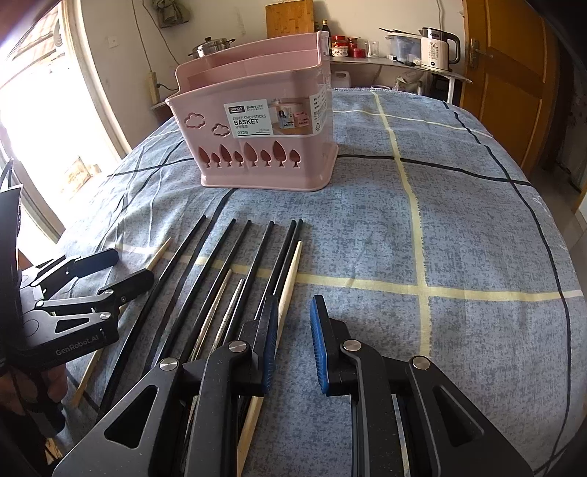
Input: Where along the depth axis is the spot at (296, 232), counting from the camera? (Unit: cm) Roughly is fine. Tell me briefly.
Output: Looks like 17cm.
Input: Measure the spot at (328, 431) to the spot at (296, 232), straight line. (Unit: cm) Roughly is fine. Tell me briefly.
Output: Estimated: 13cm.
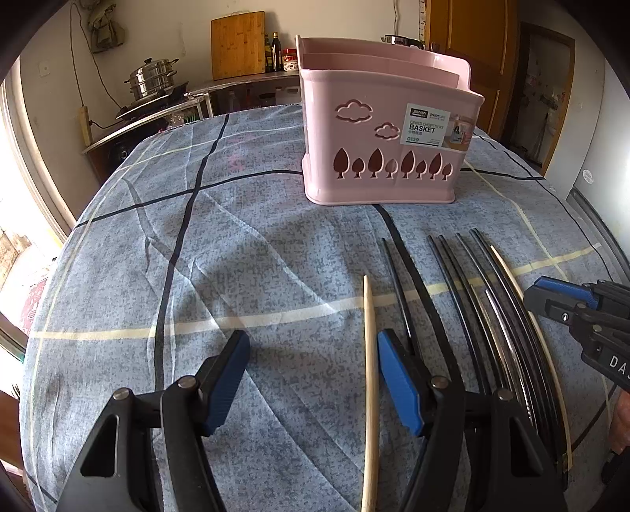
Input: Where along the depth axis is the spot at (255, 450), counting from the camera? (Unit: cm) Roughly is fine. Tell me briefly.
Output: Looks like 9cm.
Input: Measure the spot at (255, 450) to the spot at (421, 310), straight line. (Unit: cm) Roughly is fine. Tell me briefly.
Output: Estimated: 12cm.
